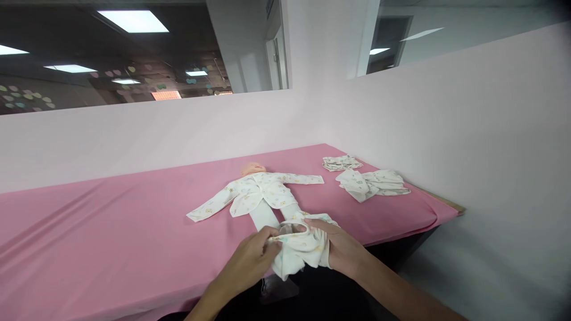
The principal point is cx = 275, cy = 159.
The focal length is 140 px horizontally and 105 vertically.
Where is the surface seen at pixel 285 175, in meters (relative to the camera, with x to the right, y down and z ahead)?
(0.038, 0.083, 0.565)

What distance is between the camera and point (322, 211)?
0.447 m

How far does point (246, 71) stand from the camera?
180.2 centimetres

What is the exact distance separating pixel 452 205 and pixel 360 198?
258mm

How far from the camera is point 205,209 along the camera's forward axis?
0.487 m

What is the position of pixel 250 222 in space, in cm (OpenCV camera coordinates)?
(-7.6, 24.7, 42.1)

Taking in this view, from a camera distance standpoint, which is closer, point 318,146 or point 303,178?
point 303,178

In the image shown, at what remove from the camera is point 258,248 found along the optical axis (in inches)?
9.58

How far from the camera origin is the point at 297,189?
551mm

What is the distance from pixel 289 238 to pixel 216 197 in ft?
1.126

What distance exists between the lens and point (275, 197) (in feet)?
1.402

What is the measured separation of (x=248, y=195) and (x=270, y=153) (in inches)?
19.74

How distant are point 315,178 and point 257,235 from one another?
398mm

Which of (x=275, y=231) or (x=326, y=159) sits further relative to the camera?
(x=326, y=159)

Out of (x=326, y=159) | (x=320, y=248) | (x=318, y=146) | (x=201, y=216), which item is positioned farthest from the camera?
(x=318, y=146)

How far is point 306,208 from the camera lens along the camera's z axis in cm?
46.0

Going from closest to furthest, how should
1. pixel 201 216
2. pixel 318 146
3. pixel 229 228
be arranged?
1. pixel 229 228
2. pixel 201 216
3. pixel 318 146

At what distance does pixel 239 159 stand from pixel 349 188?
0.622 m

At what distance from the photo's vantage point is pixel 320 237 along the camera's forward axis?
10.33 inches

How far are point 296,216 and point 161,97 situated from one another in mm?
10934

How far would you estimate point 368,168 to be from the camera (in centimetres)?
66.5

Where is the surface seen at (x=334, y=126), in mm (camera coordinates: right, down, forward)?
(402, -304, 979)
